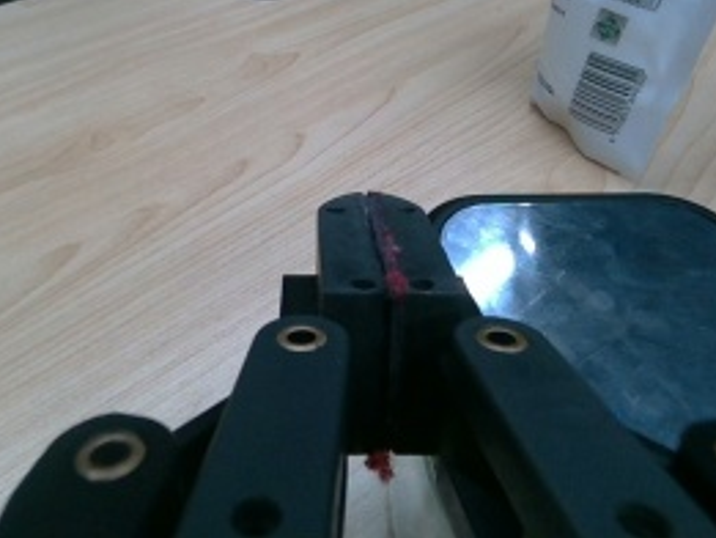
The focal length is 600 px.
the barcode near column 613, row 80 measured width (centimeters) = 2.3
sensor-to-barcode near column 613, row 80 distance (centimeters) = 25.7
